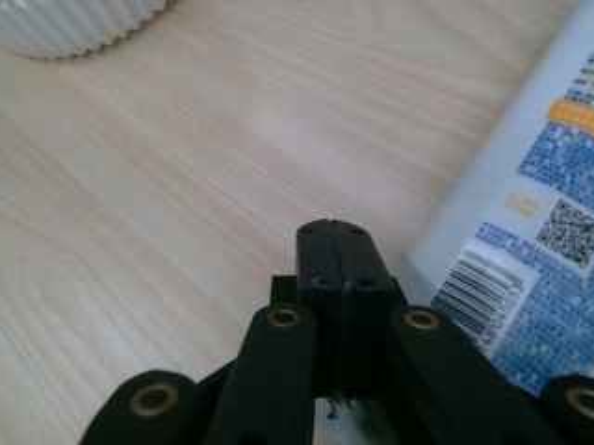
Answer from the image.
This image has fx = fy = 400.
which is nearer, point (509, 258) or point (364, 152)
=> Point (509, 258)
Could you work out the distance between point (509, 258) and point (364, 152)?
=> 64 millimetres
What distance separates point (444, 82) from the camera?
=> 154 millimetres
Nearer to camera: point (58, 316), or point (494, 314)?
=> Point (494, 314)
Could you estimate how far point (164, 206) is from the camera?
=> 151 millimetres
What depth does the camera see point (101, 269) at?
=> 145 millimetres
